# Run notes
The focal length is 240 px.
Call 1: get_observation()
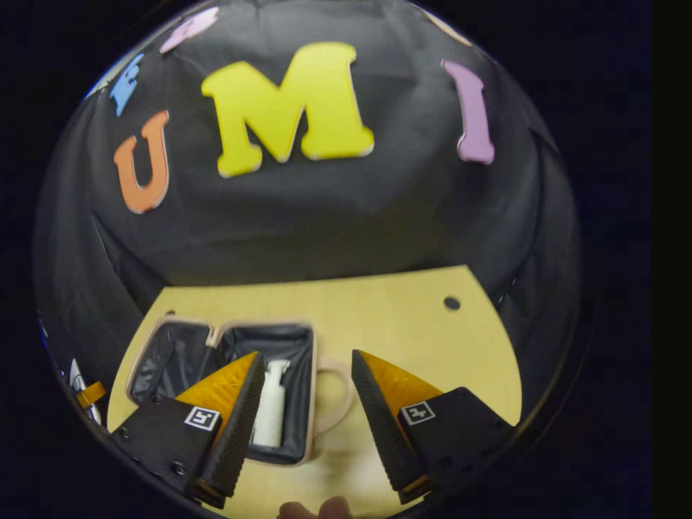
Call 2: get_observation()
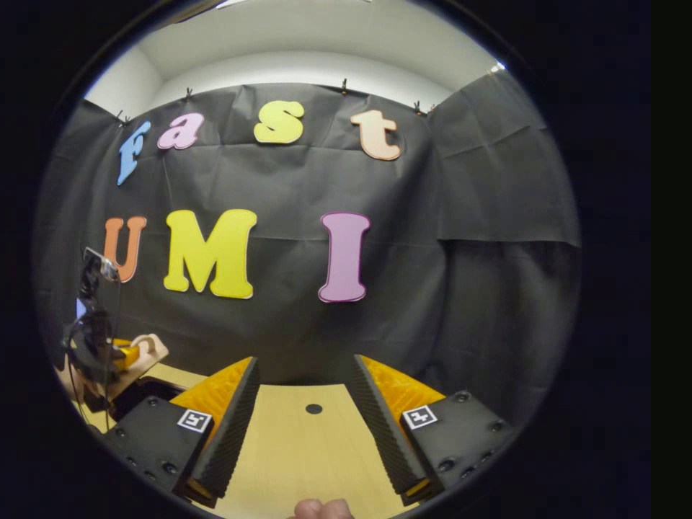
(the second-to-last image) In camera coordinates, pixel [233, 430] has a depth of 57 mm.
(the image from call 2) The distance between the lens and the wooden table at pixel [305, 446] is 420 mm.
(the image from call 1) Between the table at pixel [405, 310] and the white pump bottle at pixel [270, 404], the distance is 395 mm.
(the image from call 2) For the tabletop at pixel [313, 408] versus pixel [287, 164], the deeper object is pixel [287, 164].
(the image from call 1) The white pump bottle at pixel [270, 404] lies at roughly 299 mm from the camera.
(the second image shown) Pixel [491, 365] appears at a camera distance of 693 mm.
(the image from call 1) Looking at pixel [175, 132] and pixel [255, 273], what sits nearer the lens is pixel [175, 132].
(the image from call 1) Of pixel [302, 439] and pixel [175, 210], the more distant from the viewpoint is pixel [175, 210].
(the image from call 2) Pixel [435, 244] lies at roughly 936 mm from the camera.
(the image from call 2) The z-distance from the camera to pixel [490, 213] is 769 mm.
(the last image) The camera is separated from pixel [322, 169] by 780 mm.
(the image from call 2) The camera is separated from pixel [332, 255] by 747 mm.
